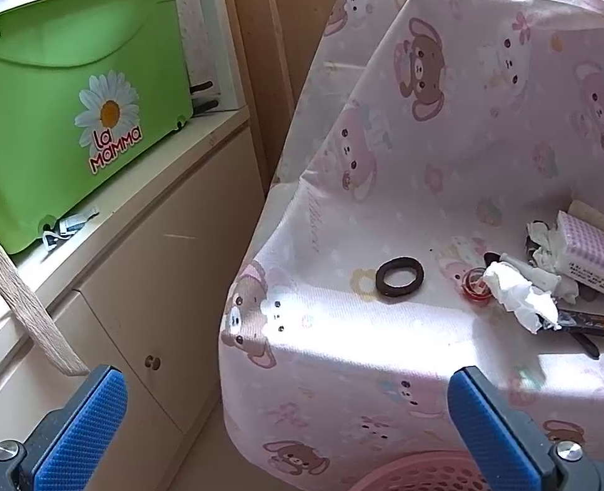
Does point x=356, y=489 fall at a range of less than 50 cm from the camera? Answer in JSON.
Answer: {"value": true}
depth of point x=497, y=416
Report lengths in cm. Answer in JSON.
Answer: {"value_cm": 8.0}
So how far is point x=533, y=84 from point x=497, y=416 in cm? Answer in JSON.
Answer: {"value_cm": 32.5}
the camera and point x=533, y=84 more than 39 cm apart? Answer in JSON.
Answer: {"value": false}
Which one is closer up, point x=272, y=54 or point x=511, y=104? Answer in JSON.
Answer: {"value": "point x=511, y=104"}
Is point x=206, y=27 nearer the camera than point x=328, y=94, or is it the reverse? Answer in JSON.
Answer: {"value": "point x=328, y=94"}
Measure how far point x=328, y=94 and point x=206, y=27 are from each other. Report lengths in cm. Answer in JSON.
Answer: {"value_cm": 30.1}
